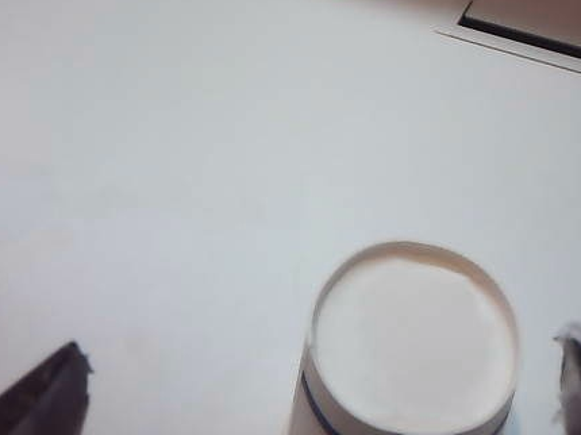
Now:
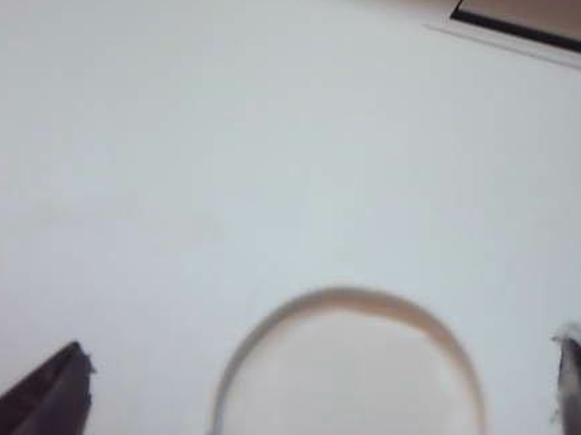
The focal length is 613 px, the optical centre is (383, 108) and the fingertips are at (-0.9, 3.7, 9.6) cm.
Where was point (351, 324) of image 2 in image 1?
[403, 274]
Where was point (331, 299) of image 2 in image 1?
[381, 252]
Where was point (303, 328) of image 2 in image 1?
[356, 284]
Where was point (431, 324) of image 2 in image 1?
[475, 272]
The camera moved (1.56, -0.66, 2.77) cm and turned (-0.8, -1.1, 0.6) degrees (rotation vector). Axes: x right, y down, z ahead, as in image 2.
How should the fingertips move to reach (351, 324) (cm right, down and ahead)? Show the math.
Same point in image 1: (403, 274)
Lens distortion: small
Without the rotation = (403, 274) rotated by (0.8, 1.1, -0.6) degrees = (416, 265)
Shift in x = 416 - 351 = 65 px
Pixels from centre = 416 - 383 = 33 px
Depth = (focal length × move right - pixels from centre × move ahead) / shift = (613 × 1.56 - 33 × 2.77) / 65 = (956.28 - 91.41) / 65 = 864.87 / 65 = 13.3 cm
Right of the camera = (x - centre x) × depth / focal length = (351 - 383) × 13.3 / 613 = -0.7 cm
Down from the camera = (y - centre y) × depth / focal length = (324 - 108) × 13.3 / 613 = 4.7 cm
Offset = (right, down, depth) - fingertips = (-0.7, 4.7, 13.3) - (-0.9, 3.7, 9.6) = (0.2, 1.0, 3.7) cm
Would closing now pinch that exact spot? no
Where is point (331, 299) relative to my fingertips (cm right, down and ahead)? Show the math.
Same point in image 1: (381, 252)
Lens distortion: small
Without the rotation = (381, 252) rotated by (0.8, 1.1, -0.6) degrees = (394, 243)
Shift in x = 394 - 331 = 63 px
Pixels from centre = 394 - 383 = 11 px
Depth = (focal length × move right - pixels from centre × move ahead) / shift = (613 × 1.56 - 11 × 2.77) / 63 = (956.28 - 30.47) / 63 = 925.81 / 63 = 14.7 cm
Right of the camera = (x - centre x) × depth / focal length = (331 - 383) × 14.7 / 613 = -1.2 cm
Down from the camera = (y - centre y) × depth / focal length = (299 - 108) × 14.7 / 613 = 4.6 cm
Offset = (right, down, depth) - fingertips = (-1.2, 4.6, 14.7) - (-0.9, 3.7, 9.6) = (-0.3, 0.9, 5.1) cm
Would closing now pinch that exact spot? no
